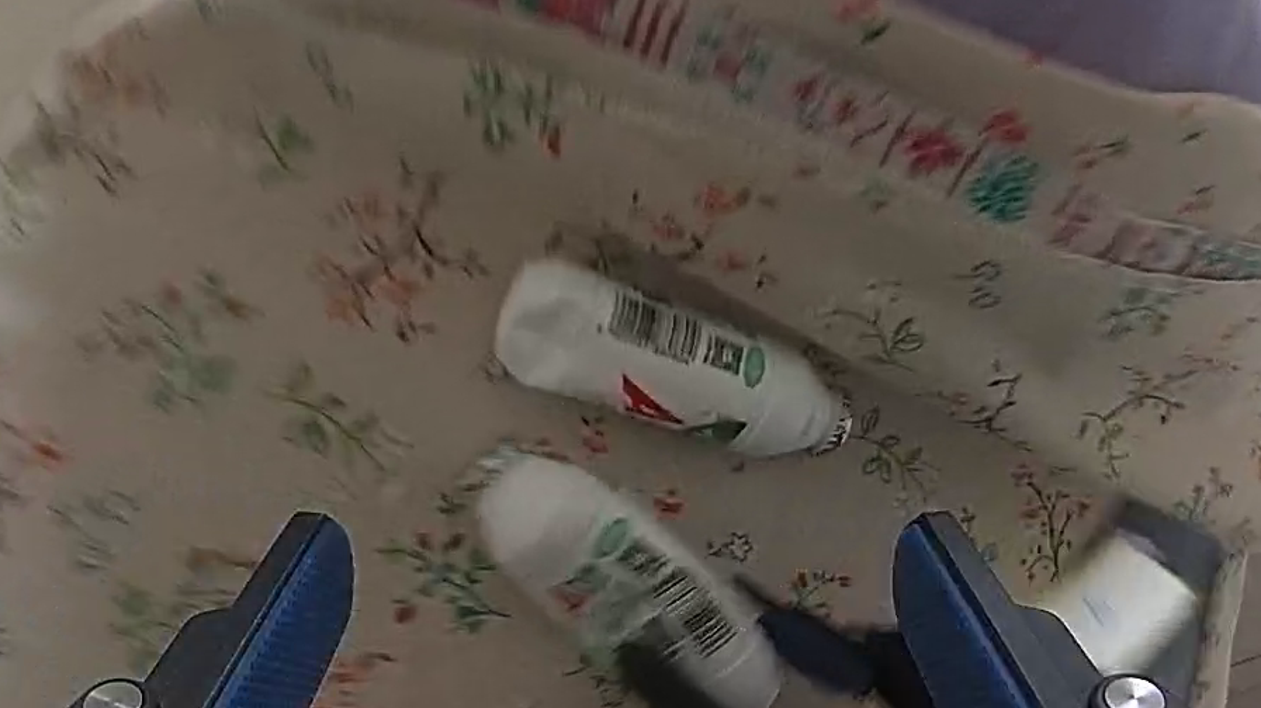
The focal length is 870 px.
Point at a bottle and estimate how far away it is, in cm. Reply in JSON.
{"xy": [586, 336], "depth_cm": 25.0}
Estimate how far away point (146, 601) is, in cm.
22.1
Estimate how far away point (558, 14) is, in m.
0.20
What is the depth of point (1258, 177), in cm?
20.6
